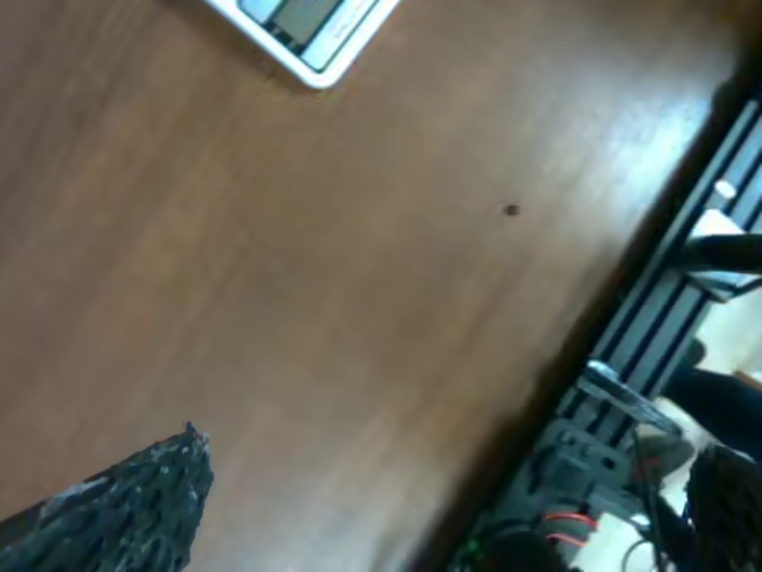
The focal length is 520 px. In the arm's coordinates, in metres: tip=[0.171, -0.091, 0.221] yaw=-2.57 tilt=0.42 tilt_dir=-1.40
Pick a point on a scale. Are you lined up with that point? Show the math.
Scale: at (315, 32)
Going straight down, the gripper lands at: (392, 313)
Error right in the picture ≈ -0.045 m
Error up in the picture ≈ 0.162 m
Picture right, in the arm's axes = (cos(yaw), sin(yaw)) = (cos(-2.57), sin(-2.57)) = (-0.841, -0.541)
Picture up, in the arm's axes = (-sin(yaw), cos(yaw)) = (0.541, -0.841)
Move = error right × picture right + error up × picture up = -0.045 × (-0.841, -0.541) + 0.162 × (0.541, -0.841) = (0.125, -0.112) m
Goal = tip + move = (0.171, -0.091) + (0.125, -0.112) = (0.296, -0.203) m
Distance to move = √(0.125² + (-0.112)²) = 0.168 m
Lined up (within 0.02 m)? 0.168 ≥ 0.02, so no
